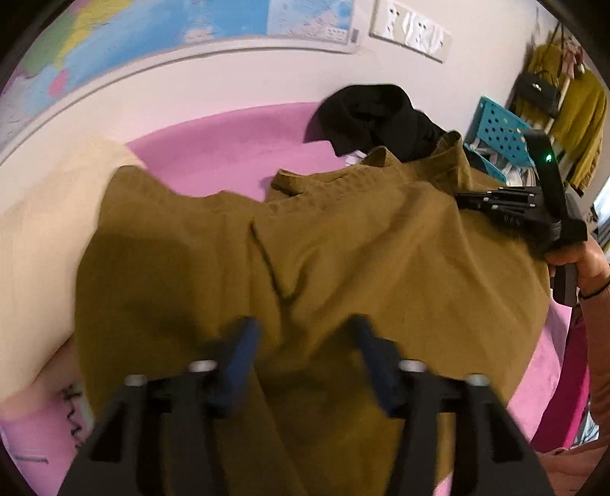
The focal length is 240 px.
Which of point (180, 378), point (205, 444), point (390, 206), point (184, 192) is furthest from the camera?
point (184, 192)

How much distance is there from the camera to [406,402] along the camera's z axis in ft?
0.197

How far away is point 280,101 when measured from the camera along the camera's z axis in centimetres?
28.1

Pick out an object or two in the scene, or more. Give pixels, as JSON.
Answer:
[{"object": "pink bed cover", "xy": [71, 415]}]

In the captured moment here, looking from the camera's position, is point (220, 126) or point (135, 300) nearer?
point (135, 300)

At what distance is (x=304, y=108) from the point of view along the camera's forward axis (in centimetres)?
29.8

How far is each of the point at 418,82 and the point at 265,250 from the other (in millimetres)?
507

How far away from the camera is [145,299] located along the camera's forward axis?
96mm

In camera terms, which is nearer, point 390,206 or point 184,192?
point 390,206

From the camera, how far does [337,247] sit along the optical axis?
14.6cm

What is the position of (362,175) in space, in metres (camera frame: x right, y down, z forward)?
(0.052, -0.080, 0.199)

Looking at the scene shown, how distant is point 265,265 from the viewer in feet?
0.439

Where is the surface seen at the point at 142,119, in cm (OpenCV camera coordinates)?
(-20.0, -17.7, 19.5)

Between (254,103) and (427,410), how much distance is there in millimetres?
357

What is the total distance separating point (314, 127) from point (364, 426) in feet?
1.216

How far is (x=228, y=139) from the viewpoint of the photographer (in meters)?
0.273

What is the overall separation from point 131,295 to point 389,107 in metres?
0.393

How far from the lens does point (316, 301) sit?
0.126 meters
